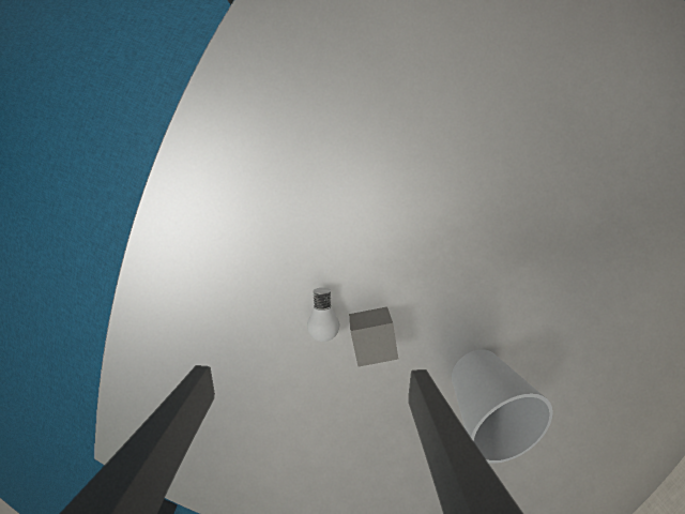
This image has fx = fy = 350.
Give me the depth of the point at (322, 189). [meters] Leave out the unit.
0.26
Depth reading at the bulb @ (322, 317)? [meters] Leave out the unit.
0.26
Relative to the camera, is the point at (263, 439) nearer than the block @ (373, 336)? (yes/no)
no
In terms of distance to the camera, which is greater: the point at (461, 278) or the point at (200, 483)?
point at (200, 483)
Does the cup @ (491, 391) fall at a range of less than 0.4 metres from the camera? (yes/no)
yes
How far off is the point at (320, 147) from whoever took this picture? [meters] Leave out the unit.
0.25
